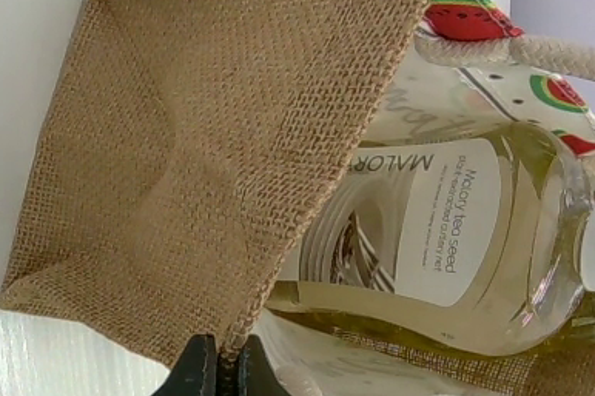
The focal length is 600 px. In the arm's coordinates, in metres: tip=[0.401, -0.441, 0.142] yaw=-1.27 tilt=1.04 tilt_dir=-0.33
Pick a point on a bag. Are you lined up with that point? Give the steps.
Bag: pixel (228, 71)
Spot straight below the gripper: (144, 332)
Offset right in the image ≈ 0.020 m
Offset up in the image ≈ 0.073 m
Image right, in the arm's axes = (cos(yaw), sin(yaw)) = (cos(-1.27), sin(-1.27)) = (0.296, -0.955)
Image up, in the arm's axes = (-sin(yaw), cos(yaw)) = (0.955, 0.296)
Move = offset right × image right + offset up × image up = 0.020 × (0.296, -0.955) + 0.073 × (0.955, 0.296) = (0.076, 0.003) m
New position = tip + move = (0.401, -0.441) + (0.076, 0.003) = (0.477, -0.438) m
Distance to move = √(0.076² + 0.003²) = 0.076 m
Lined up (within 0.02 m)? 0.076 ≥ 0.02, so no
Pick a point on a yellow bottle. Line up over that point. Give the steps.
Yellow bottle: pixel (464, 245)
Spot straight below the gripper: (144, 332)
Offset right in the image ≈ 0.122 m
Offset up in the image ≈ 0.022 m
Image right, in the arm's axes = (cos(yaw), sin(yaw)) = (cos(-1.27), sin(-1.27)) = (0.296, -0.955)
Image up, in the arm's axes = (-sin(yaw), cos(yaw)) = (0.955, 0.296)
Move = offset right × image right + offset up × image up = 0.122 × (0.296, -0.955) + 0.022 × (0.955, 0.296) = (0.057, -0.110) m
New position = tip + move = (0.401, -0.441) + (0.057, -0.110) = (0.458, -0.551) m
Distance to move = √(0.057² + (-0.110)²) = 0.124 m
Lined up to begin with (within 0.02 m)? 0.124 ≥ 0.02, so no
